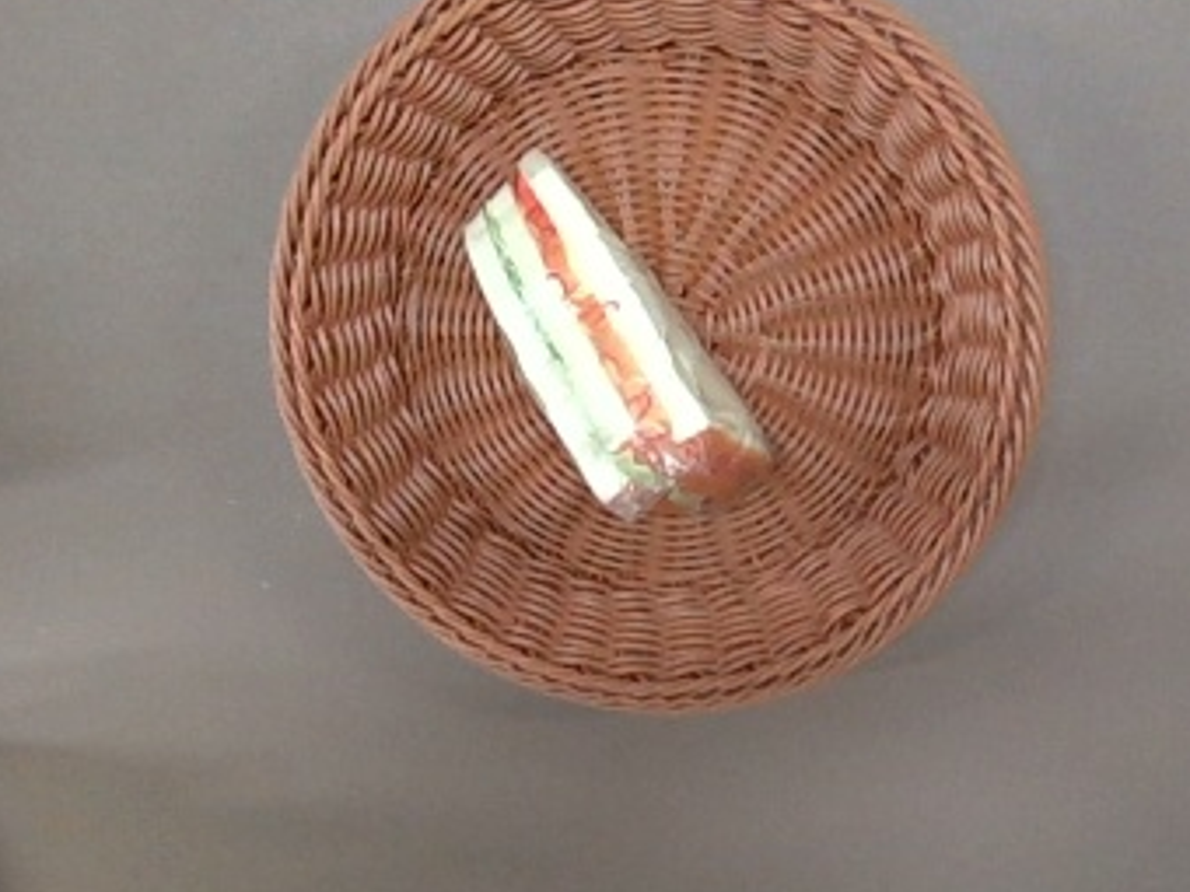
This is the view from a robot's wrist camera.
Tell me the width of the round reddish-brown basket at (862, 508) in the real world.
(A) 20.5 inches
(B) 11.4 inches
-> (B)
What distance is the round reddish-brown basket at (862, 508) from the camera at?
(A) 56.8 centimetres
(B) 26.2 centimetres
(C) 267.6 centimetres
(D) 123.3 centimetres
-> (A)
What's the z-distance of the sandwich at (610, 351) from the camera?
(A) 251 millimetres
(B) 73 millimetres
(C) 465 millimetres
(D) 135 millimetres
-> (C)
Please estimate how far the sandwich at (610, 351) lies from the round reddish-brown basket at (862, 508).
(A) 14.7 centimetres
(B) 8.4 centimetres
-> (A)
